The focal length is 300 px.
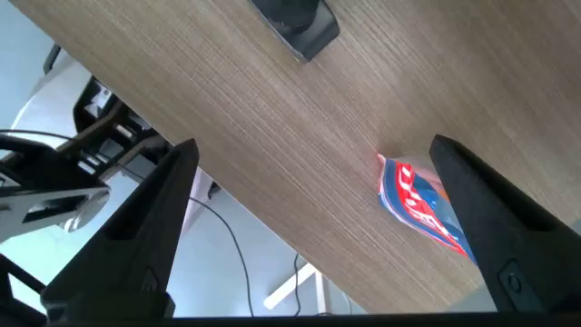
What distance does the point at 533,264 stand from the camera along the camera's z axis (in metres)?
0.073

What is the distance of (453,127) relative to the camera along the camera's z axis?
289mm

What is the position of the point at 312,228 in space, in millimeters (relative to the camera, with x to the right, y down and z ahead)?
(23, 70, 315)

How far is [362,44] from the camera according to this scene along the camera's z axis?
269 millimetres

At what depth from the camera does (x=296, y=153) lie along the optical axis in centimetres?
29.6

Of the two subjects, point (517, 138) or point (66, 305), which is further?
point (517, 138)

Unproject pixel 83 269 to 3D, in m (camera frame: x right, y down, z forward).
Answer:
(-0.048, 0.025, 0.068)

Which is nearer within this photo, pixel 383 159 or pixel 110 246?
pixel 110 246

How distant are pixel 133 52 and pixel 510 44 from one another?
34.5cm

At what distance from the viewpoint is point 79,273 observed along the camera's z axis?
0.067m

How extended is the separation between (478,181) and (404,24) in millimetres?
218

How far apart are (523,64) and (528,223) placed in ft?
0.878

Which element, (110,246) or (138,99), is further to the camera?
(138,99)

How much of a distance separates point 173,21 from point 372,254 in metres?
0.307

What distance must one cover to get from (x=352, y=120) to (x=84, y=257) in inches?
9.89

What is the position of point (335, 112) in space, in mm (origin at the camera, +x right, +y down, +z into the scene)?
(43, -48, 285)

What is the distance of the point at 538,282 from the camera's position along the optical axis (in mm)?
71

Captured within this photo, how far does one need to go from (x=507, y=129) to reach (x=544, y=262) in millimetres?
274

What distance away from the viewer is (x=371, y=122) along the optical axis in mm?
288

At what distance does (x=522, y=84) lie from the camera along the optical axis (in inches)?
10.93

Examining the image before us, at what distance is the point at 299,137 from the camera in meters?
0.292
